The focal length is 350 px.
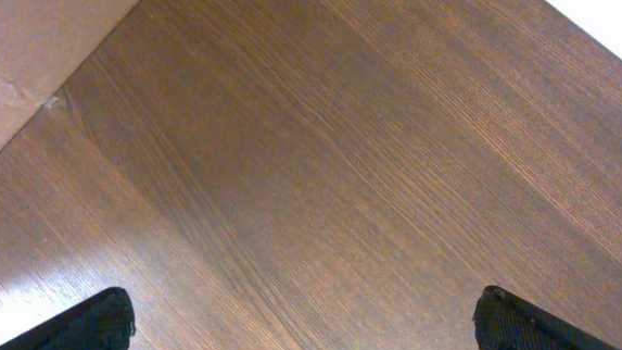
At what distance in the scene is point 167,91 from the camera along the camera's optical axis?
386mm

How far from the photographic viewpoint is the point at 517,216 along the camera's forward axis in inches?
13.40

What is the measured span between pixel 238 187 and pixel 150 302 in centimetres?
15.1

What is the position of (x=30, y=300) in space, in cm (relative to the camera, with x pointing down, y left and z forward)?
(13.6, 30.4, 37.5)

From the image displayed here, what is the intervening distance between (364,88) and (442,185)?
126 millimetres

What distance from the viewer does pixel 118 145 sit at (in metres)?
0.384

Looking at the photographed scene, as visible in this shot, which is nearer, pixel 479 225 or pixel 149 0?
pixel 479 225

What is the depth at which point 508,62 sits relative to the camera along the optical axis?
0.356 metres

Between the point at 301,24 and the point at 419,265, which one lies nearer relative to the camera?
the point at 419,265

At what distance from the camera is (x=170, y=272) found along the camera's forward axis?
0.365 meters

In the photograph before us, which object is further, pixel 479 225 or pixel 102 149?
pixel 102 149

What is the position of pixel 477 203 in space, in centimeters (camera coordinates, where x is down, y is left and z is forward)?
(2.8, -16.3, 34.5)

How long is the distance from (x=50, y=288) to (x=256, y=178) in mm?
255

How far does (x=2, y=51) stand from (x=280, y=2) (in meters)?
0.270

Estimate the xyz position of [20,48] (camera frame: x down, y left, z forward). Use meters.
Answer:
(-0.121, 0.279, 0.334)

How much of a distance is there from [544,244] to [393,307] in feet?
0.514

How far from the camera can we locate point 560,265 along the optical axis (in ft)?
1.091

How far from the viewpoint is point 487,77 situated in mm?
357

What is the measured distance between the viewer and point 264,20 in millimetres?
384

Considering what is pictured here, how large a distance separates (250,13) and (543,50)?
1.006ft

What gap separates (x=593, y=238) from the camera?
0.332 metres
